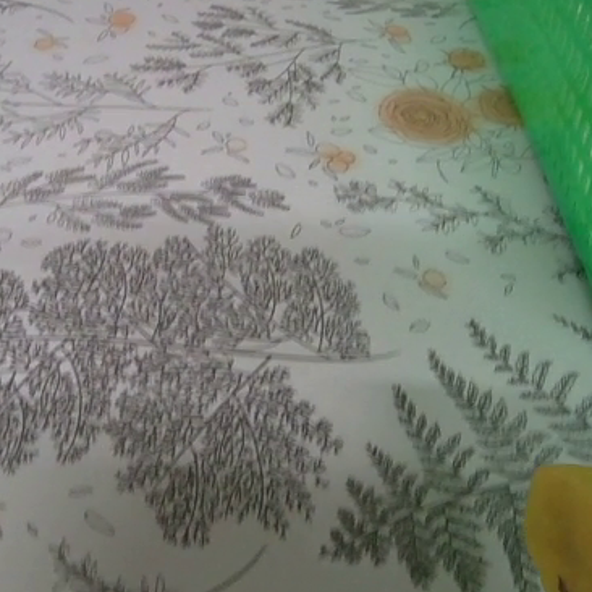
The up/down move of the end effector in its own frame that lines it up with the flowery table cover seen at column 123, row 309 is 3 cm down.
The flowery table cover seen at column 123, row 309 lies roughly 11 cm from the fingertips.
